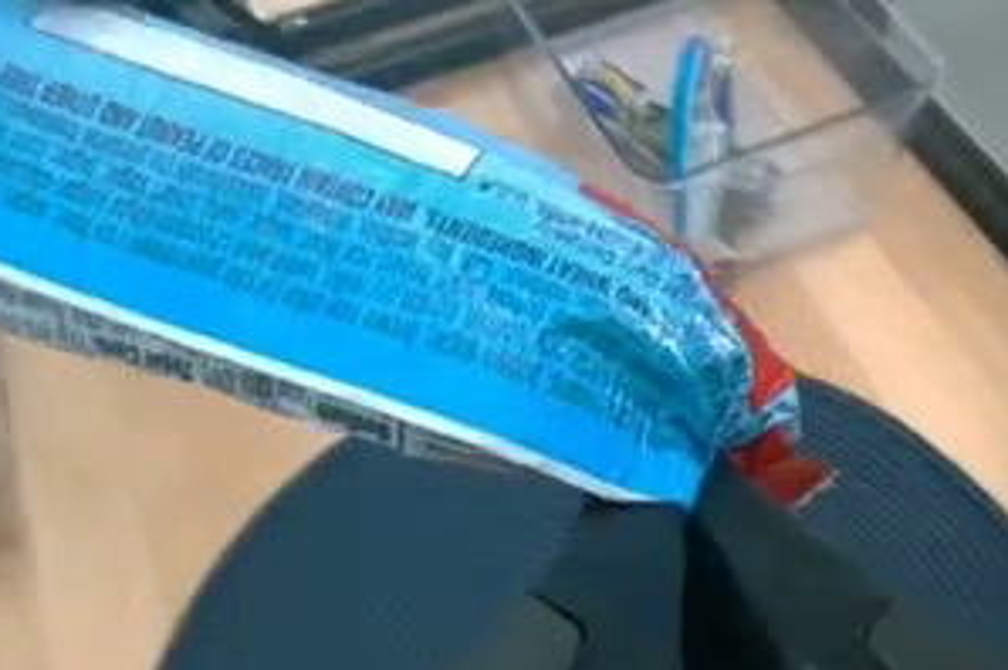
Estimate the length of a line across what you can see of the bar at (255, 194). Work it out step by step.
True size ≈ 3.4 cm
Edge pixels: (206, 389), (289, 61)
Apparent size = sqrt((289 - 206)^2 + (389 - 61)^2) = 338 px
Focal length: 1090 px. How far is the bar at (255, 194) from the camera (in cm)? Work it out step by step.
Distance from the camera = focal length * true size / apparent size = 1090 * 3.4 / 338 = 11.0 cm
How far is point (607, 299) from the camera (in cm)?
10.0
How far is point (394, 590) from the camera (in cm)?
46.1
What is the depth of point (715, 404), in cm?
10.0
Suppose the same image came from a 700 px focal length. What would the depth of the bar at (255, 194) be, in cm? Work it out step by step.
Distance from the camera = focal length * true size / apparent size = 700 * 3.4 / 338 = 7.0 cm
